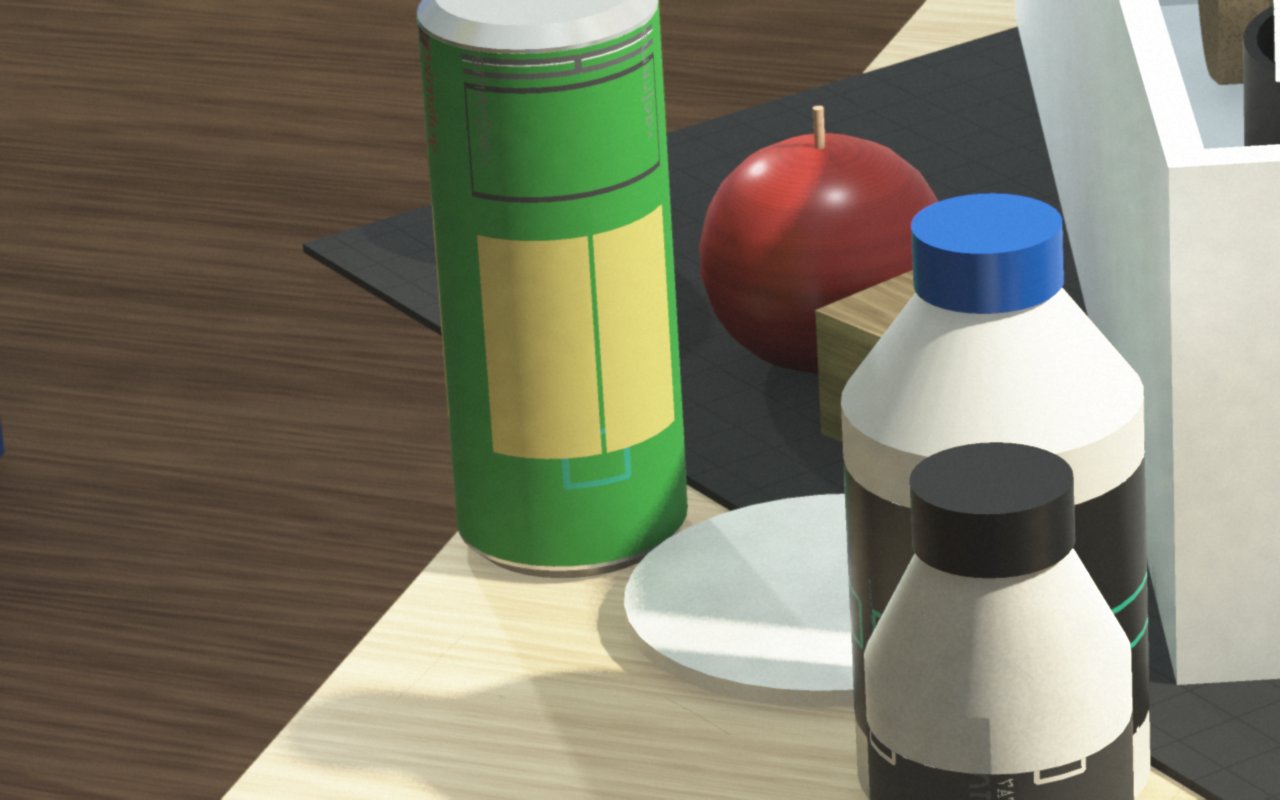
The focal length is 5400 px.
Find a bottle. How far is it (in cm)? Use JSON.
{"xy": [997, 644], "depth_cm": 98.0}
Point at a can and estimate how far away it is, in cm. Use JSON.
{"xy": [555, 279], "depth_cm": 118.6}
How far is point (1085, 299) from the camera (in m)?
1.33
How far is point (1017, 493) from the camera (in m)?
0.98
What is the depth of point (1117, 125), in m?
1.22
